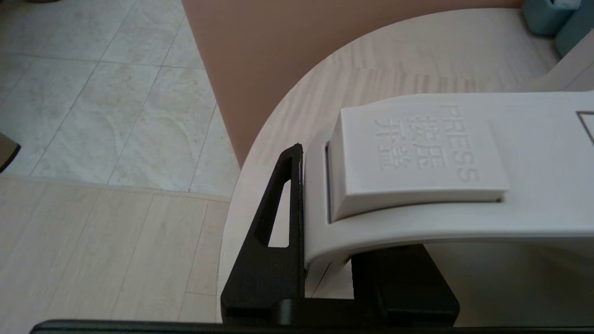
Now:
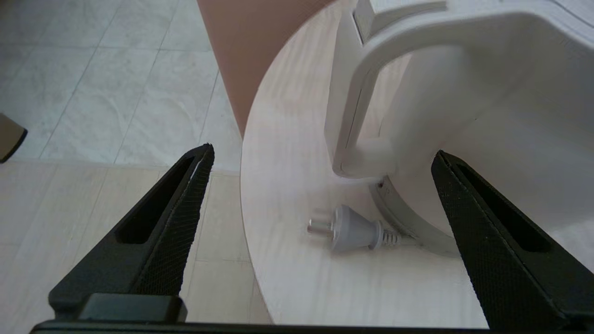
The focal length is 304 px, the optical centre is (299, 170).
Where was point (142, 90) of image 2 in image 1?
[141, 108]
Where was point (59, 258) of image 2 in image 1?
[41, 285]
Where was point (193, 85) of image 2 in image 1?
[194, 104]
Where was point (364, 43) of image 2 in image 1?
moved
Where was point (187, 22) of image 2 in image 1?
[192, 39]
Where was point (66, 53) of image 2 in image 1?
[67, 66]
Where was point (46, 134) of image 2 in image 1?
[40, 150]
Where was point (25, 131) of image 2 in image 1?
[18, 146]
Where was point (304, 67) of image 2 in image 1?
[303, 132]
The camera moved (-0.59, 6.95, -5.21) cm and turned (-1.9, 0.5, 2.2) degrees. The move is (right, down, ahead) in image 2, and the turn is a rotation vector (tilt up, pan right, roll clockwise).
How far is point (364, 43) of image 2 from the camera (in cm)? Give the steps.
Same point in image 1: it moved, so can't triangulate
Depth by eye ~ 12.5 cm
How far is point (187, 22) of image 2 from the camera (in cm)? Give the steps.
Same point in image 1: (192, 39)
Lens distortion: small
Without the rotation = (192, 39) rotated by (1.9, -0.5, -2.2) degrees = (182, 31)
Shift in y = 31 - 22 = 9 px, too small to triangulate
Depth by eye ~ 152.4 cm
